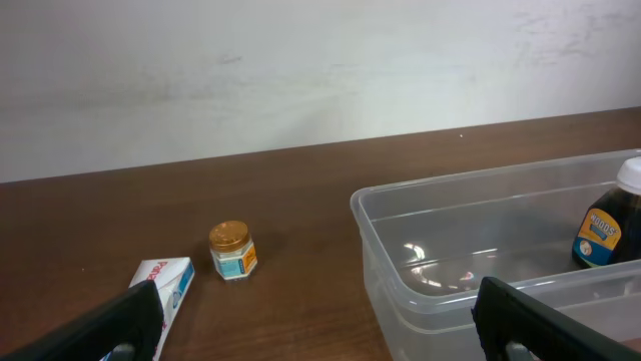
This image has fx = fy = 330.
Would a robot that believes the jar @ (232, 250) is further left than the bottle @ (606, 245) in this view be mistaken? no
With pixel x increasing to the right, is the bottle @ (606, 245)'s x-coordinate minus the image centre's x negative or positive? positive
